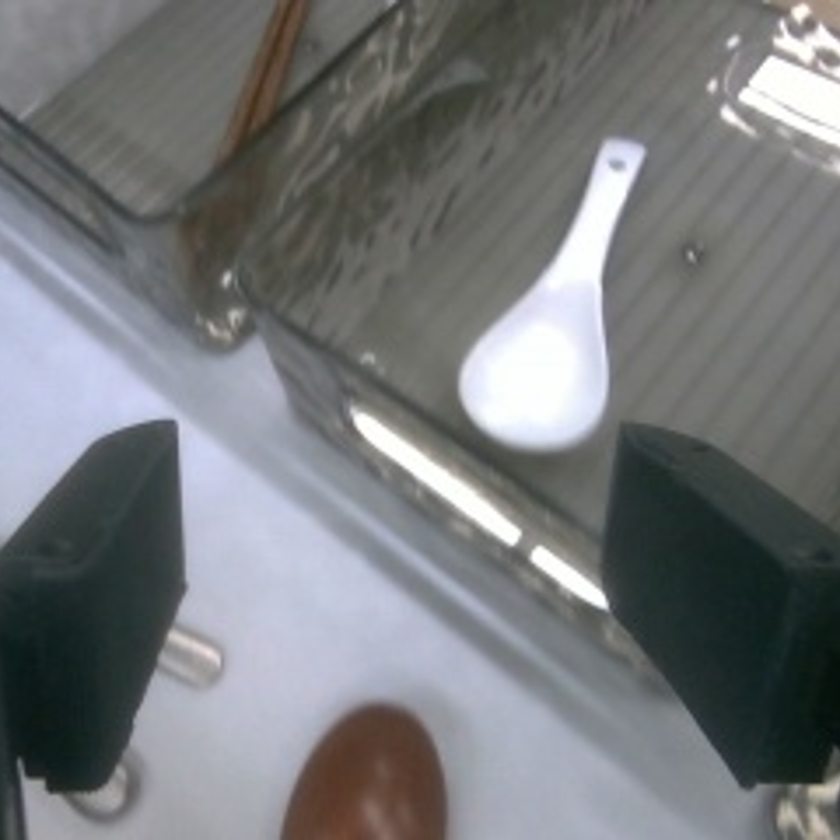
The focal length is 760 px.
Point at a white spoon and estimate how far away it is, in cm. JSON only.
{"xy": [533, 372], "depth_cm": 22.9}
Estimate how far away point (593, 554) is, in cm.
15.8
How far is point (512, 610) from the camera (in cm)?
22.3
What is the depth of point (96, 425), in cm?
26.2
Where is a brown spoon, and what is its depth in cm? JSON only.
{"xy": [369, 789], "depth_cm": 19.3}
